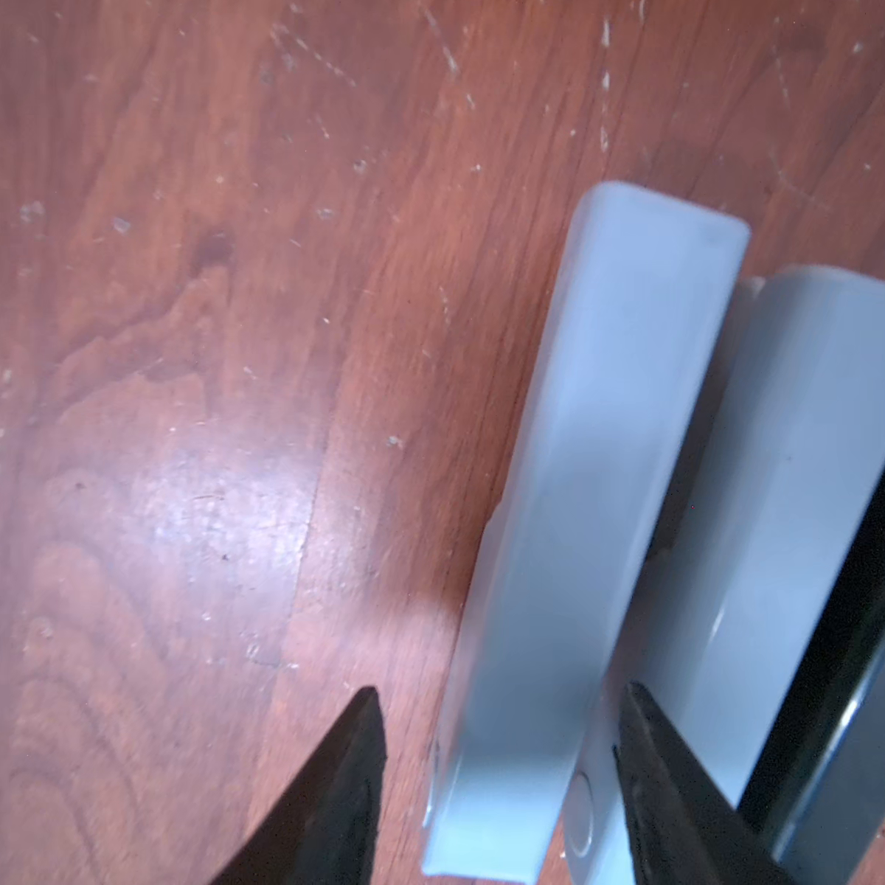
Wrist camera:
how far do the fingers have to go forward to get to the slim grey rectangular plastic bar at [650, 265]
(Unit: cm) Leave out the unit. 2.1
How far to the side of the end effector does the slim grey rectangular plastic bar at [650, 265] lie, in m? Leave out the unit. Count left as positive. -0.022
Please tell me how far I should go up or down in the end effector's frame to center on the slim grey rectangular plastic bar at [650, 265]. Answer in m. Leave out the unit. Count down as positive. -0.075
